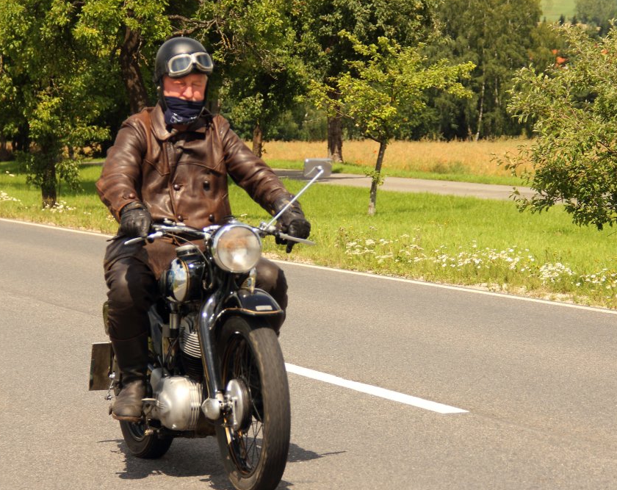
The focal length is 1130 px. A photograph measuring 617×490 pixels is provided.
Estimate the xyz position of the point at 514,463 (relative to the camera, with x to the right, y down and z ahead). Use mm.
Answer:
(997, 1056, 5457)

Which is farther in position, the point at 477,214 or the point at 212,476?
the point at 477,214

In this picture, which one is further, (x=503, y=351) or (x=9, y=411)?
(x=503, y=351)

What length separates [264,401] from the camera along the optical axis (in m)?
4.45

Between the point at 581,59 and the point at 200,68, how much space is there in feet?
26.2

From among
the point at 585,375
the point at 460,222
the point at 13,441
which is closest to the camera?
the point at 13,441

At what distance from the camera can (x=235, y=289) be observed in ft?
15.6

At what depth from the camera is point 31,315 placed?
10.2 m

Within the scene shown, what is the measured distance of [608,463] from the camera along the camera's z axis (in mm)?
5465

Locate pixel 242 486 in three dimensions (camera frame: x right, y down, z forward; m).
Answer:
(-0.28, 1.02, 4.78)

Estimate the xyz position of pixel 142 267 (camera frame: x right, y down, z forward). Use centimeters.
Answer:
(-74, 10, 505)

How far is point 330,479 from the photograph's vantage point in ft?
16.9

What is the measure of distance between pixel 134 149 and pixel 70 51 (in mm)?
22346

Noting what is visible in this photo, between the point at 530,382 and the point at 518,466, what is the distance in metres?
2.12

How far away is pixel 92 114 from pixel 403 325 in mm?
19888

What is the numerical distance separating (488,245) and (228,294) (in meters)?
13.3

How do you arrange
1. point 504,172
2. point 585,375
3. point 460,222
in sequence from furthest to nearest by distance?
point 504,172 → point 460,222 → point 585,375

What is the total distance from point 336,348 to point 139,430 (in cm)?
329

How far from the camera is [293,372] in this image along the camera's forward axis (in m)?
7.75

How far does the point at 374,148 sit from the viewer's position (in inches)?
2373

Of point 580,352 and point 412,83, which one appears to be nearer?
point 580,352

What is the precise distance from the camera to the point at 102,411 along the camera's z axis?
21.7ft

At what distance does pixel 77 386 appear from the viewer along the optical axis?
7.29m
